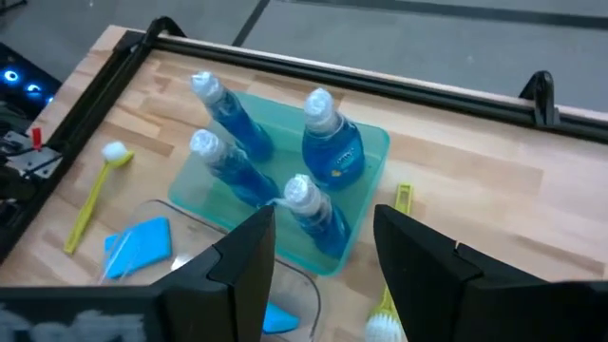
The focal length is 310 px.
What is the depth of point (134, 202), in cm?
51.3
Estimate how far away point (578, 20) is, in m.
1.323
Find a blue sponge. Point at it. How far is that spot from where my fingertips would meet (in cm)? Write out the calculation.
Where the fingertips would meet: at (332, 221), depth ≈ 10.9 cm
Blue sponge: at (144, 250), depth ≈ 45.5 cm
Ahead = object depth - fingertip depth = 45.5 - 10.9 = 34.6 cm
Right of the fingertips ≈ -24.5 cm
Down from the fingertips ≈ 10.2 cm
Straight-line distance = √(ahead² + right² + down²) = √(34.6² + (-24.5)² + 10.2²) = 43.6 cm
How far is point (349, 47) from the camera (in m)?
1.618
